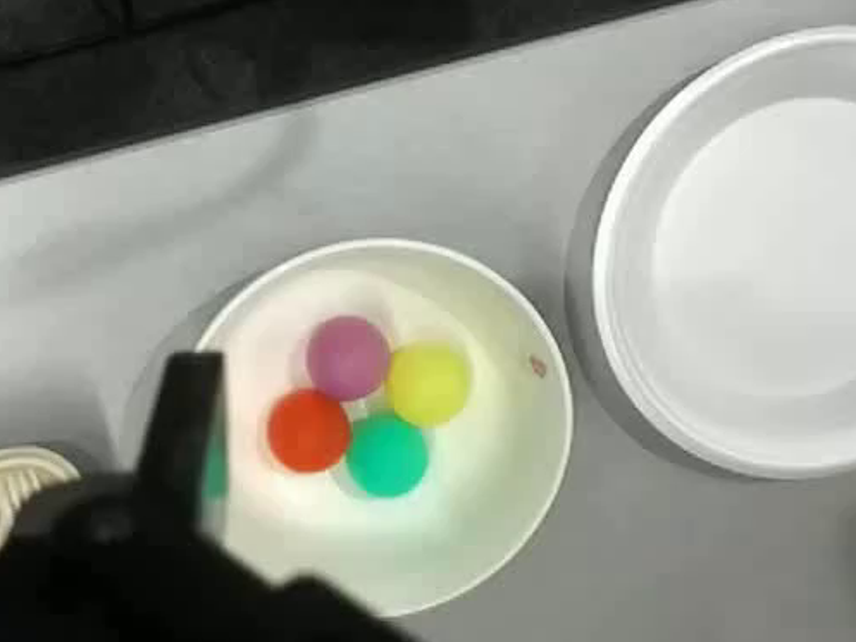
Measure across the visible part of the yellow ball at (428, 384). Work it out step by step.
True size ~ 4.0 cm
Opposite edges: (428, 343), (428, 427)
Apparent size = 427 - 343 = 84 px
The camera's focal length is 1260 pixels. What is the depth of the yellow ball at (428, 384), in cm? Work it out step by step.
Distance = focal length * true size / apparent size = 1260 * 4.0 / 84 = 60.0 cm
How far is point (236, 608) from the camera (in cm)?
9.6
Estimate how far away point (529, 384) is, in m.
0.60
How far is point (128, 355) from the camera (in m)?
0.62
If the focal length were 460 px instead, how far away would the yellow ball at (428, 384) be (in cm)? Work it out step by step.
Distance = focal length * true size / apparent size = 460 * 4.0 / 84 = 21.9 cm
